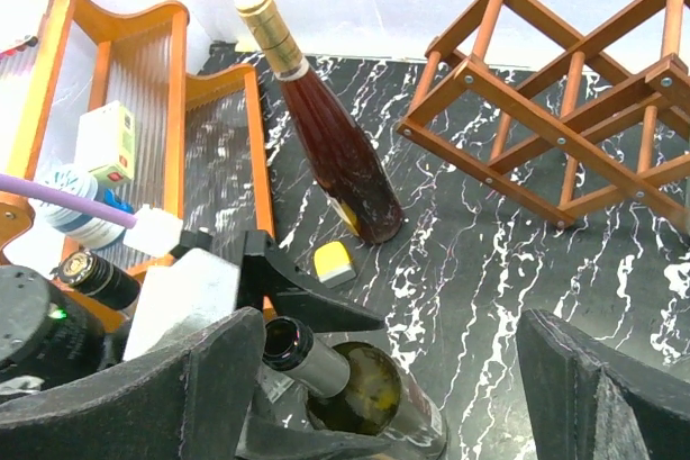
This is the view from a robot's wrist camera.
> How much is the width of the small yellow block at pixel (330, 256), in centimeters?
4.5 cm
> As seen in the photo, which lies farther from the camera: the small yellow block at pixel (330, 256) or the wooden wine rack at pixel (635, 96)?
the small yellow block
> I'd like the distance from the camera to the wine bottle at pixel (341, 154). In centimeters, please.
49.8 cm
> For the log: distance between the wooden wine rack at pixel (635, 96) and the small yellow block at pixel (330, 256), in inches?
15.1 in
